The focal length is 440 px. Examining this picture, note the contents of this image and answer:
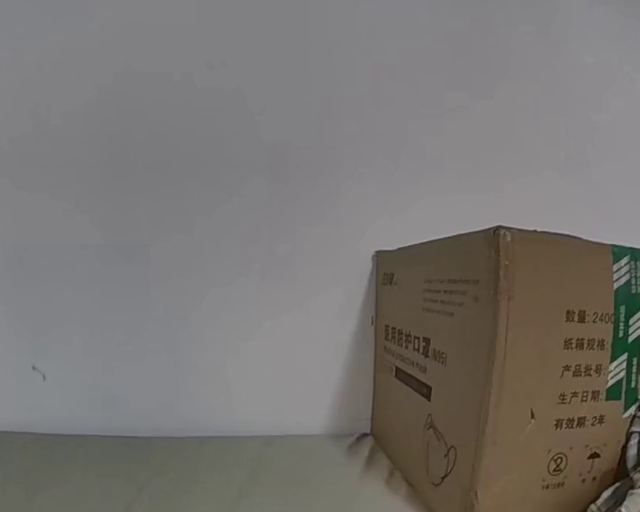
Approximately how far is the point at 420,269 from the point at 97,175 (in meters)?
0.842

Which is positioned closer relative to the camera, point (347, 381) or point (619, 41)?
point (347, 381)

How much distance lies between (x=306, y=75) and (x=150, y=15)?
487 millimetres

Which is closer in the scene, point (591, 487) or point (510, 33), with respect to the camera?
point (591, 487)

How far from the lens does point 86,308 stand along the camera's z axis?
1033 mm

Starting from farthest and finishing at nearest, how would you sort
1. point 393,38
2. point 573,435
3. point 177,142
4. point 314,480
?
point 393,38 → point 177,142 → point 314,480 → point 573,435

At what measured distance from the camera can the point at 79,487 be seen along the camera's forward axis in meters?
0.683

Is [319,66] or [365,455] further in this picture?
[319,66]

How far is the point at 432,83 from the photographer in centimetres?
121.6

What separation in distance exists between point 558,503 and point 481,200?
86.1 centimetres

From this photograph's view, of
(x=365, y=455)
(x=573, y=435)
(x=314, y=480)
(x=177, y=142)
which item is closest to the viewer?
(x=573, y=435)

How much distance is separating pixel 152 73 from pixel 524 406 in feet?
3.829

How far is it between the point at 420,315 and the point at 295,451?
17.71 inches

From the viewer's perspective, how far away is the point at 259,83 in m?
1.142

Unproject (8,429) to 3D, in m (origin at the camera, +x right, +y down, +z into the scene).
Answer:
(-0.897, 0.455, 0.969)

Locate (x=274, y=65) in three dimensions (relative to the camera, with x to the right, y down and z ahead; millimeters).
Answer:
(-118, -533, 1151)

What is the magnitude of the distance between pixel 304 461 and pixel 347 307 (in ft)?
1.370

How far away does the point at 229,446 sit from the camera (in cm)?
97.3

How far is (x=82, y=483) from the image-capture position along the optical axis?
0.697 m

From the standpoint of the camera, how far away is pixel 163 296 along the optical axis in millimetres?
1070

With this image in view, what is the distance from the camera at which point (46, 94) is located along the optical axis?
104.6 cm

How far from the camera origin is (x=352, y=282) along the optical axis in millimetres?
1152

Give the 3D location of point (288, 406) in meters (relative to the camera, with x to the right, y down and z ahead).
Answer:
(-0.082, 0.394, 1.103)
